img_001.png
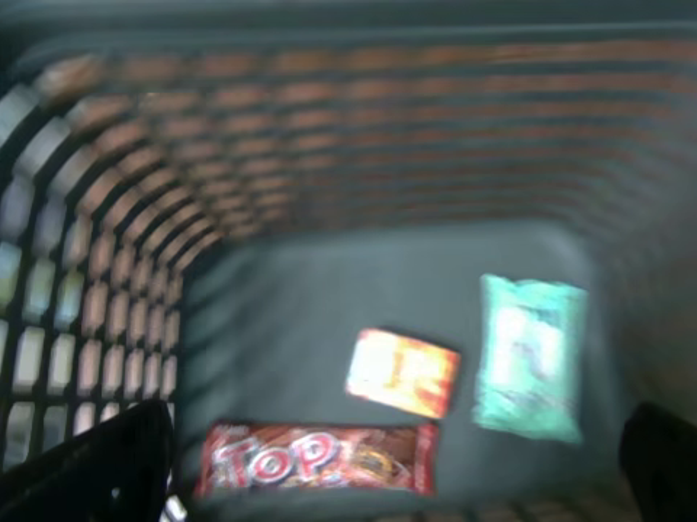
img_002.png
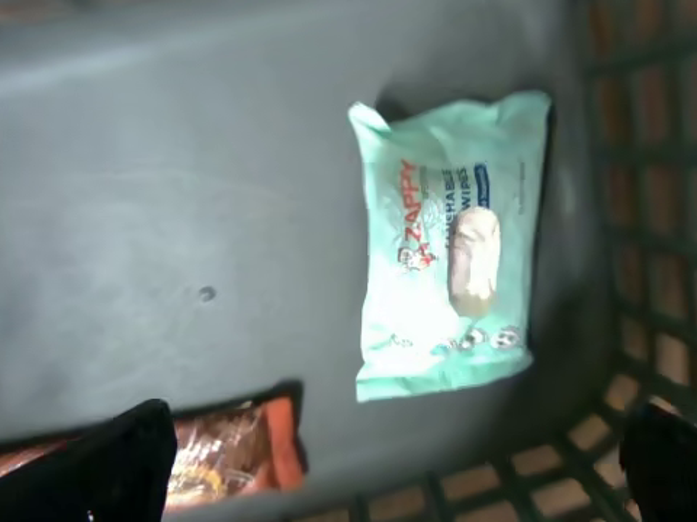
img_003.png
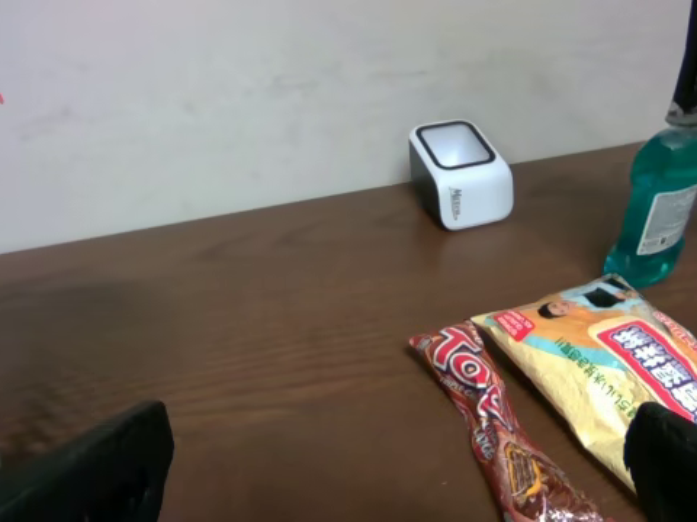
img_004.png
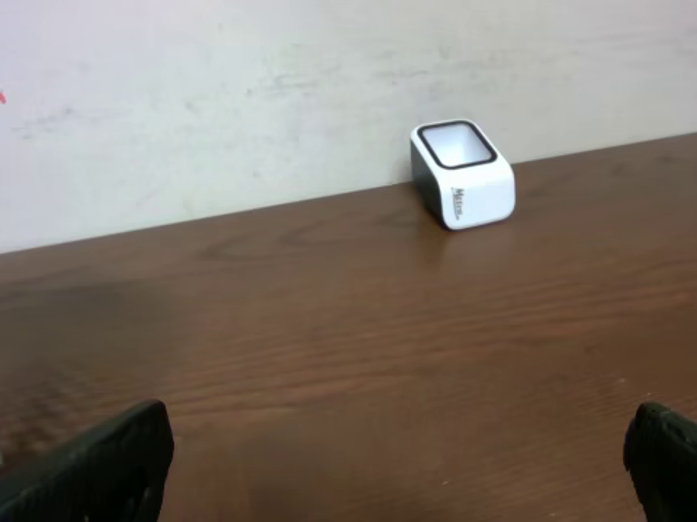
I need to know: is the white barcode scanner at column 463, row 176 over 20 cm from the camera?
Yes
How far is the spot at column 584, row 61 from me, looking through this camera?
Approximately 60.9 cm
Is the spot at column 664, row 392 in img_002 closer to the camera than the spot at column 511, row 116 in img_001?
Yes
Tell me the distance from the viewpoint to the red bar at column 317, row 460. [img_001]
Approximately 35.5 cm
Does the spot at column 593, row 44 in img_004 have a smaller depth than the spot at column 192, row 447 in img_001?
No
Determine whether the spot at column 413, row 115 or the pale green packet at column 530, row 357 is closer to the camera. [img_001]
The spot at column 413, row 115
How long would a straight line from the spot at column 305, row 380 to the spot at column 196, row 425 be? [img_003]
Approximately 7.7 cm
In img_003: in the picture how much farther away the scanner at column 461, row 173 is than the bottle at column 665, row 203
Approximately 15.3 cm
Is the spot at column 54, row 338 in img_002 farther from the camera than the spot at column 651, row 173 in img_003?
No
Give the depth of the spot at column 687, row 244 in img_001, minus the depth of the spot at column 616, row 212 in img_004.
-21.3 cm
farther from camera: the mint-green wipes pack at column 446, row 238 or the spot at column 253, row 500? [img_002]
The spot at column 253, row 500
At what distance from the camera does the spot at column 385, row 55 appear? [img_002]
Approximately 19.1 cm
